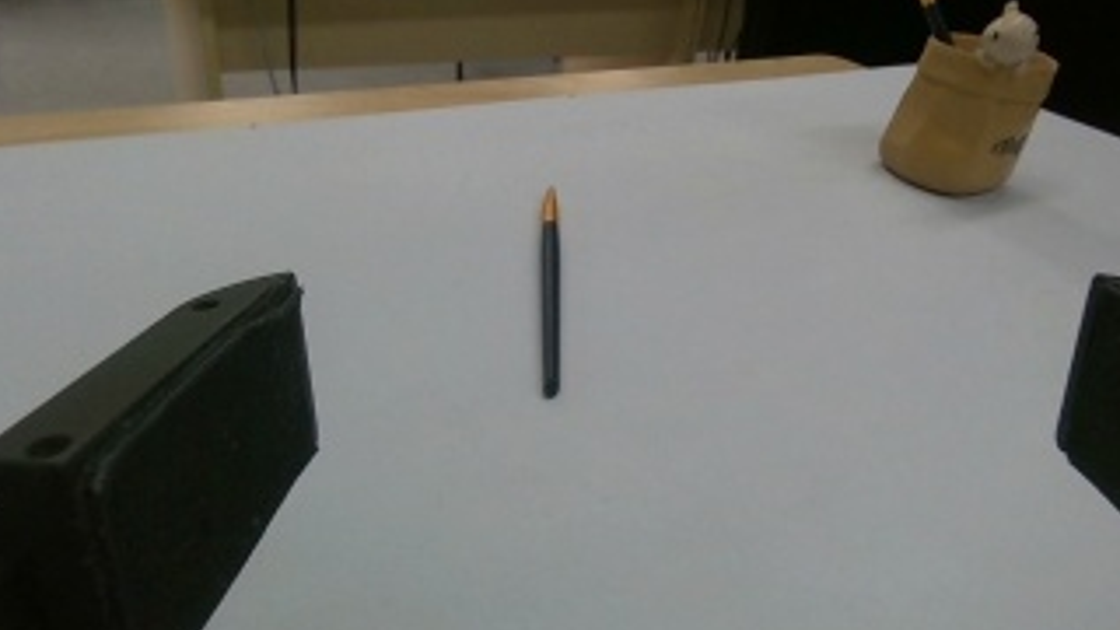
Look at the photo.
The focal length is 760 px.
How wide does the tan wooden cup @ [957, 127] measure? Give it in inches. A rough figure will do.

3

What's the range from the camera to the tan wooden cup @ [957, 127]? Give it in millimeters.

423

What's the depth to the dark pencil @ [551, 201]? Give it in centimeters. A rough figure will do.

35

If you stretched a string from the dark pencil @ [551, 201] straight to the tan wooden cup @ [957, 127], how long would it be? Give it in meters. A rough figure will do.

0.24

